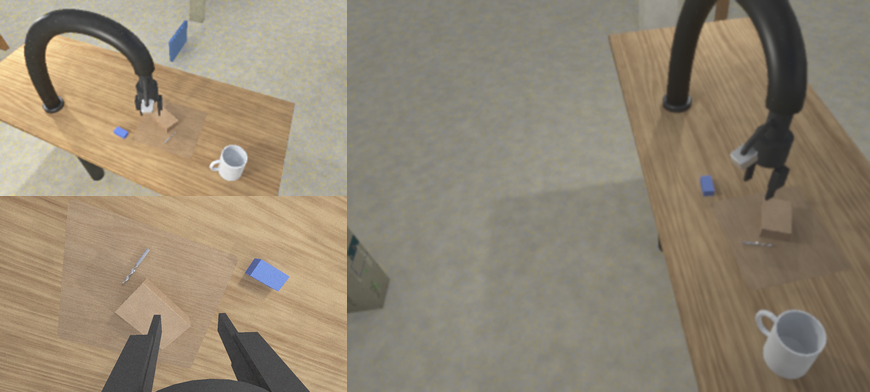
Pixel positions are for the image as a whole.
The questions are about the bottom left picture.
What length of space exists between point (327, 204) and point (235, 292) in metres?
0.172

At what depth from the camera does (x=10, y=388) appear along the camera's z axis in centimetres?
31.6

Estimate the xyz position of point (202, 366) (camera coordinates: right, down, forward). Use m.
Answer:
(0.058, 0.146, 0.295)

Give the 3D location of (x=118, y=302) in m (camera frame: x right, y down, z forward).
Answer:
(-0.092, 0.015, 0.251)

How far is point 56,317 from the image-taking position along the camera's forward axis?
0.261m

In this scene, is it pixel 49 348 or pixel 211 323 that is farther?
pixel 49 348

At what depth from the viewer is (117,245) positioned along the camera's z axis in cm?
22.2

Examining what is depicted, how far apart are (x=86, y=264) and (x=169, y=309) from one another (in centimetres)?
14.5

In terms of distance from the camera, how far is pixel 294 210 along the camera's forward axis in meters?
0.204

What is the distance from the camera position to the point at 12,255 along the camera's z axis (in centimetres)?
22.9

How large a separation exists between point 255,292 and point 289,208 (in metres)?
0.128

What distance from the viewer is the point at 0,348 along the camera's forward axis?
0.284m

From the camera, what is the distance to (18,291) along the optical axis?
247mm

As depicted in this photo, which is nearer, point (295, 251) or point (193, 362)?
point (295, 251)

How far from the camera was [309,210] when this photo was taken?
20.3cm

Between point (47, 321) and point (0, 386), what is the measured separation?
0.658 ft
